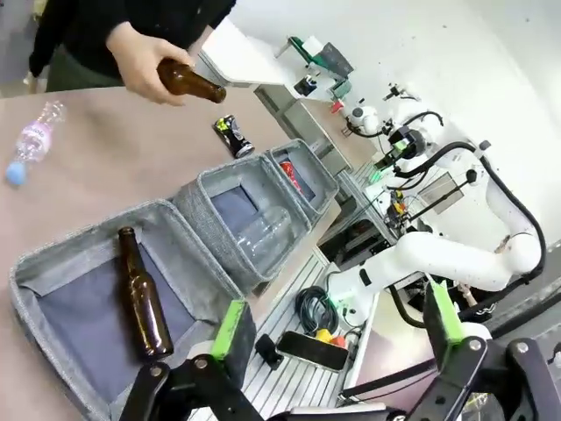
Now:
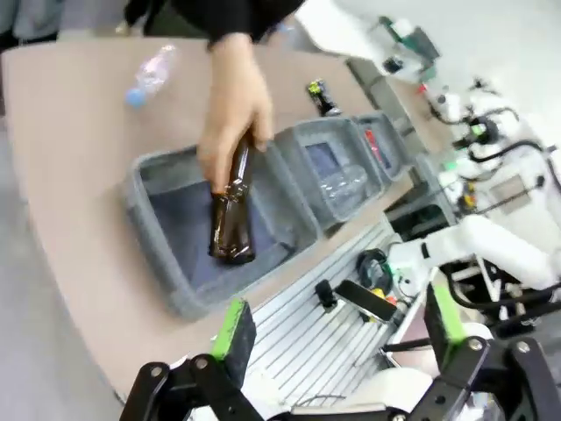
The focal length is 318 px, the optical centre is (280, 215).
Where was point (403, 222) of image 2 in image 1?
[336, 242]
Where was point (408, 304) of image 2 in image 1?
[359, 334]
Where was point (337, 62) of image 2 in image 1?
[248, 92]
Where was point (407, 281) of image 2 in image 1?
[352, 312]
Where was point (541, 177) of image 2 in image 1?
[471, 171]
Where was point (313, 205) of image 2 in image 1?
[232, 268]
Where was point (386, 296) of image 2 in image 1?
[332, 335]
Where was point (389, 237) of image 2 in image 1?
[325, 268]
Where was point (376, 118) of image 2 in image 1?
[293, 147]
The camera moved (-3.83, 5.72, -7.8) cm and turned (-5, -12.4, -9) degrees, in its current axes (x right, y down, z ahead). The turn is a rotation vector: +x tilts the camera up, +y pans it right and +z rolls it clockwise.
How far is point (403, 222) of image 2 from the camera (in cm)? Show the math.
Match in image 1: (336, 242)
Lens distortion: too large to triangulate
Depth ≈ 244.2 cm
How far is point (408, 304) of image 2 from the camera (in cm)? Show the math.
Match in image 1: (359, 334)
Lens distortion: too large to triangulate
Depth ≈ 106.9 cm
